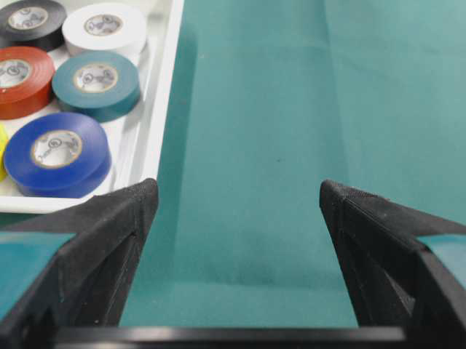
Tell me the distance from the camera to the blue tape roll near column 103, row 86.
39.4 cm

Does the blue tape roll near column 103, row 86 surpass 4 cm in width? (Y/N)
Y

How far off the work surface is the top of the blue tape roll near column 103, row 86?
2.3 cm

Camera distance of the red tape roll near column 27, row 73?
39.7 cm

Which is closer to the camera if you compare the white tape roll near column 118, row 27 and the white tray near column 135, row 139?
The white tray

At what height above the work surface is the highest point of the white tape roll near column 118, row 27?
2.6 cm

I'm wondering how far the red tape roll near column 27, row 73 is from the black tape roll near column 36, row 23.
7.2 cm

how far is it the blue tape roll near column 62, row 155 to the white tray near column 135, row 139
6.2 cm

